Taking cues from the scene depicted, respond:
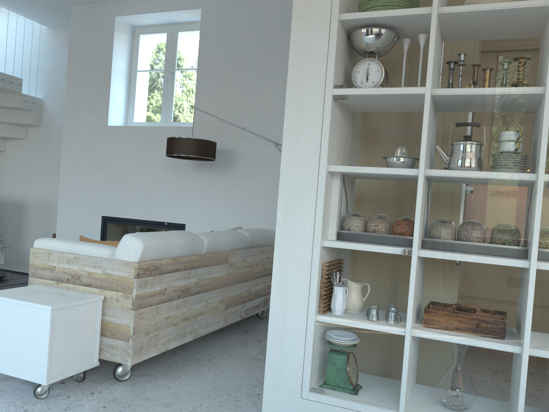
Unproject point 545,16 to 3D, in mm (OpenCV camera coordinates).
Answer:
(1056, -738, 1974)

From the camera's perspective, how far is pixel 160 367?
3.15 meters

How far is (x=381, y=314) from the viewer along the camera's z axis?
2.18m

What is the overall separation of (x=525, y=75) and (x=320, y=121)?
846 mm

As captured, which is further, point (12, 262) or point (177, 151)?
point (12, 262)

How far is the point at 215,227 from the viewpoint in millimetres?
5128

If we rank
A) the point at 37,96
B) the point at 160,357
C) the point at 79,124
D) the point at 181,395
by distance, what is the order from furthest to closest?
the point at 37,96
the point at 79,124
the point at 160,357
the point at 181,395

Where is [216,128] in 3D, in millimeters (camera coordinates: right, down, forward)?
(-592, -791, 5152)

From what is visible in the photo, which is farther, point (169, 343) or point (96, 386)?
point (169, 343)

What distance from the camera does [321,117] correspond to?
7.51 feet

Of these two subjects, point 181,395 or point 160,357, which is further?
point 160,357

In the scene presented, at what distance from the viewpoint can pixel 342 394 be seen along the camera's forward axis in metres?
2.23

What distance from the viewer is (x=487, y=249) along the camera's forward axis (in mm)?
2026

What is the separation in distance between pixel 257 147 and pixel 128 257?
7.96 feet

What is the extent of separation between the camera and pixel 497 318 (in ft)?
6.57

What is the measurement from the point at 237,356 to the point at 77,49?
4.26 metres

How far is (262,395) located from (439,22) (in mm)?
2104

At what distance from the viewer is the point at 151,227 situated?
17.9 ft

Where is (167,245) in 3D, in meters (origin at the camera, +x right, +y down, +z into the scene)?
(-0.65, 0.24, 3.01)

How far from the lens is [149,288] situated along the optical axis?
2862mm

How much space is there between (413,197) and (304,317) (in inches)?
28.7

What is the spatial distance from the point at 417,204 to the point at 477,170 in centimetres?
27

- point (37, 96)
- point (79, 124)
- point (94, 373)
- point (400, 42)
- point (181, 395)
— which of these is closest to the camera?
point (400, 42)
